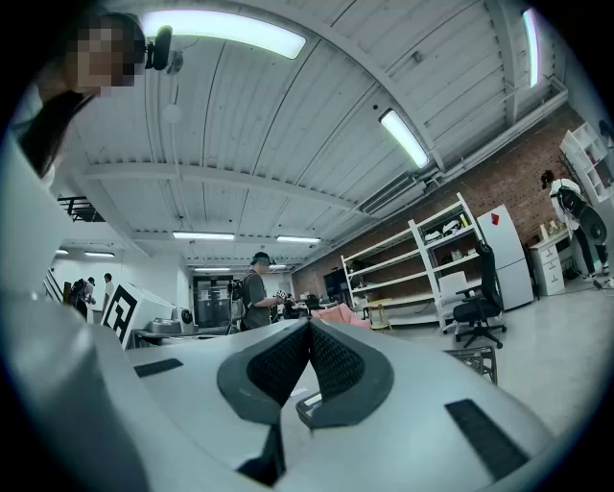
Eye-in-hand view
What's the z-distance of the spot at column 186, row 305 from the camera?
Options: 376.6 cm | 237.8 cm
376.6 cm

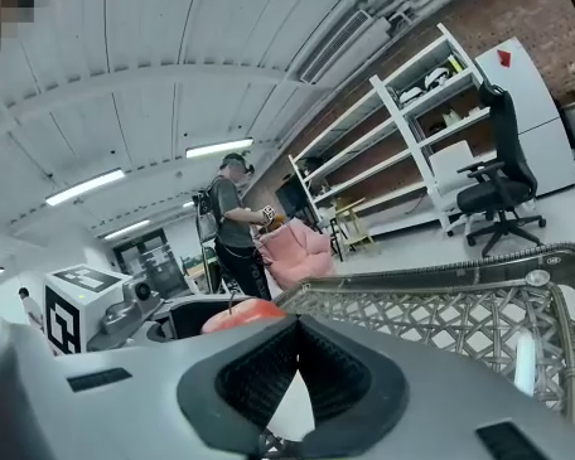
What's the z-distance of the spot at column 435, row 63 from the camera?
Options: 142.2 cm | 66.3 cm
142.2 cm

